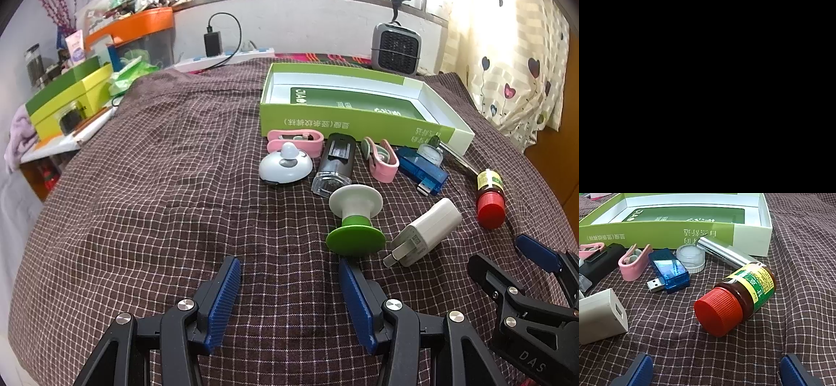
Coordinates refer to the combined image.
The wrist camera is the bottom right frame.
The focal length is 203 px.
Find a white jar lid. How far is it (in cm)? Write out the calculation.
Location: (691, 256)
Edges: (678, 259), (705, 259)
Size in the image = 705 - 678 = 27 px
True size: about 2.5 cm
Distance from the camera = focal length * true size / size in the image = 203 * 2.5 / 27 = 18.8 cm
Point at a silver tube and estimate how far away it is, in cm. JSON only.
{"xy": [729, 253], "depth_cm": 17.7}
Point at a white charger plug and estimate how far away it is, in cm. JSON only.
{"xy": [595, 316], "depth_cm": 11.0}
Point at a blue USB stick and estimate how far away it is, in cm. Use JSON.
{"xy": [669, 271], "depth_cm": 16.4}
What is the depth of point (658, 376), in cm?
11.3
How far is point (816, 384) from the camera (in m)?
0.078
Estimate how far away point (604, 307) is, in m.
0.111
